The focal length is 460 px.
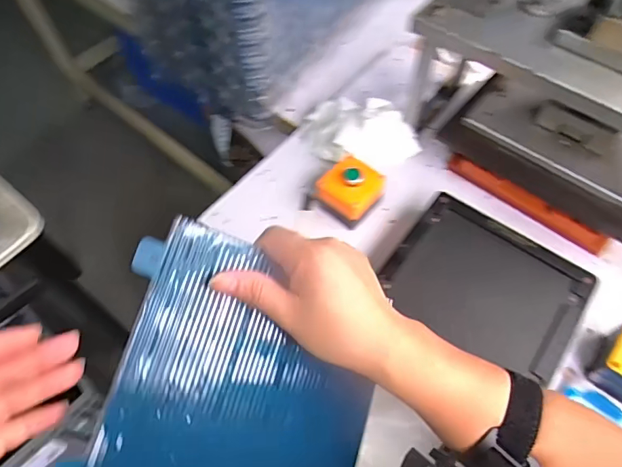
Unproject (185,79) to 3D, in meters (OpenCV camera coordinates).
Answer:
(-0.227, -0.278, 0.824)

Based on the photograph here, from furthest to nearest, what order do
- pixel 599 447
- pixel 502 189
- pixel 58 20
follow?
pixel 58 20 → pixel 502 189 → pixel 599 447

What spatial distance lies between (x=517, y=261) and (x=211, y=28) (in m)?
0.563

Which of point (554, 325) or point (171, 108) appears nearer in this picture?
point (554, 325)

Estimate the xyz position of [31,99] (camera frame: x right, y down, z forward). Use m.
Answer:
(-0.893, -0.428, 1.456)

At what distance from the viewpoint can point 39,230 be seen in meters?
0.678

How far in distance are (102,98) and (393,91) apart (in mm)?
1159

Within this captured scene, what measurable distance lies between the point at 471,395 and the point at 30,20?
159.0 cm

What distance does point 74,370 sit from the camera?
0.282 meters

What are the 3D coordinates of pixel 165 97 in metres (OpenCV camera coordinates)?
(-0.508, -0.476, 1.594)

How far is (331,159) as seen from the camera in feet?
2.390

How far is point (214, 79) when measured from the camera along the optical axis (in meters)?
0.796

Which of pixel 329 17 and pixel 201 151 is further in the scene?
pixel 201 151

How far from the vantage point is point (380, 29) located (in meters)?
0.977

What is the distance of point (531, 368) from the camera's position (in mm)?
528

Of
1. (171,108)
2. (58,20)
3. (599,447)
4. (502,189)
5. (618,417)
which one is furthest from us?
(171,108)

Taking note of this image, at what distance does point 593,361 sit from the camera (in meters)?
0.571

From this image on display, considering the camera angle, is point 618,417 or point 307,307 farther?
point 618,417

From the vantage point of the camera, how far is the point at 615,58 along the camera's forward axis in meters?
0.527

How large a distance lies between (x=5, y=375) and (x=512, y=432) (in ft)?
0.955

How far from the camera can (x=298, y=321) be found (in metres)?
0.293

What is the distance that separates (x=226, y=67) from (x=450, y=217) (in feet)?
1.453

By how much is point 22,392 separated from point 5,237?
0.477 m
